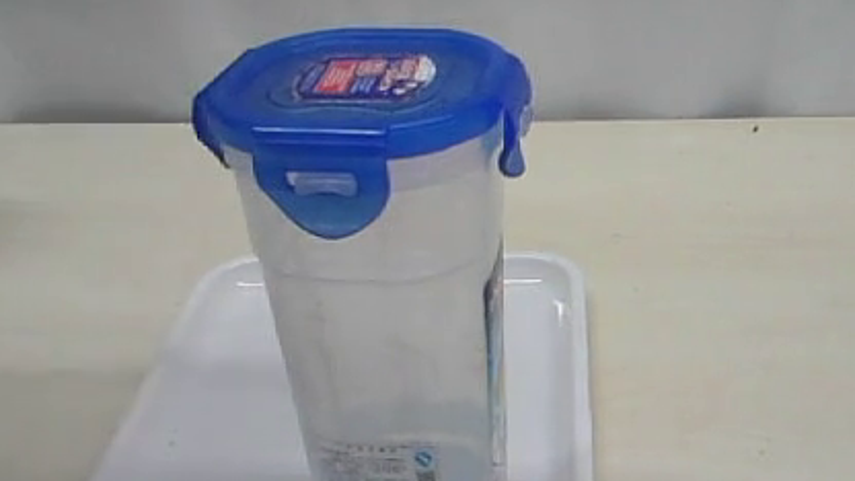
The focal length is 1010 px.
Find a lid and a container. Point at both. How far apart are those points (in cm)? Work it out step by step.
Lid: pixel (342, 101), depth ≈ 24.7 cm
Container: pixel (366, 140), depth ≈ 23.3 cm
Gap across the image ≈ 1.5 cm
Depth gap = 24.7 - 23.3 = 1.4 cm
Distance = sqrt(gap across the image^2 + depth gap^2) = sqrt(1.5^2 + 1.4^2) = 2.1 cm
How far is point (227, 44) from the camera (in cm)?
67.1
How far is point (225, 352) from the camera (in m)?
0.484
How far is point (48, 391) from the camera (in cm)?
46.6
